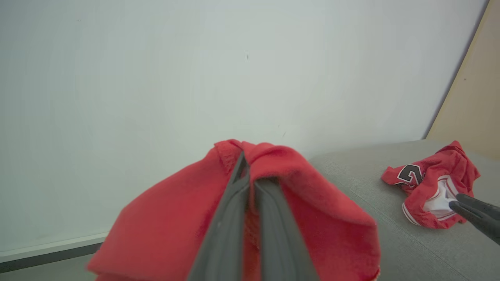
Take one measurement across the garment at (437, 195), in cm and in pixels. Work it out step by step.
Actual span ≈ 14.4 cm
Edges: (424, 159), (450, 226)
Span in the image = √((450 - 424)² + (226 - 159)²) = 72 px
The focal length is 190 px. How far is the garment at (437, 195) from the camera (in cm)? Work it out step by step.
Distance from the camera = focal length × actual span / span in the image = 190 × 14.4 / 72 = 38.0 cm
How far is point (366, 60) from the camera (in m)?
0.69
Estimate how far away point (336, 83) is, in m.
0.67
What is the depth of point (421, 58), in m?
0.82
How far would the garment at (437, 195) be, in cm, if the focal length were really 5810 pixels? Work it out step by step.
Distance from the camera = focal length × actual span / span in the image = 5810 × 14.4 / 72 = 1162.0 cm
